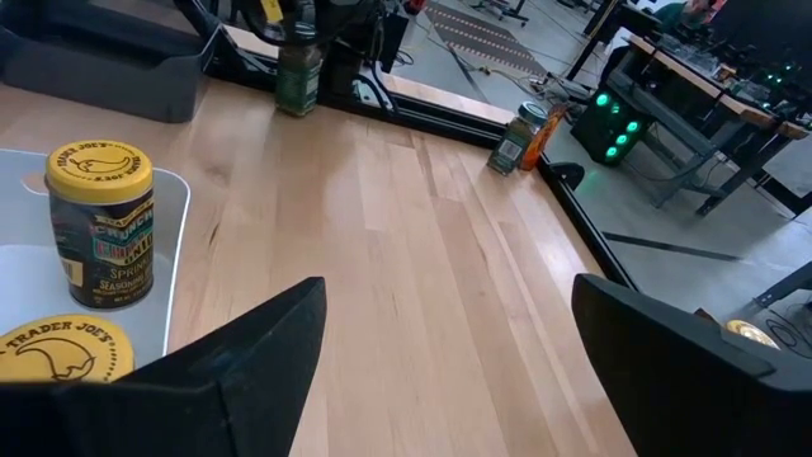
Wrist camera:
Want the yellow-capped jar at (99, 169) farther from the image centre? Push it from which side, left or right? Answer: right
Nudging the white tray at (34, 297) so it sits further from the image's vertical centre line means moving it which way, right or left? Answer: left
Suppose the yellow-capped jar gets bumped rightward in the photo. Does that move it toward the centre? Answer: yes
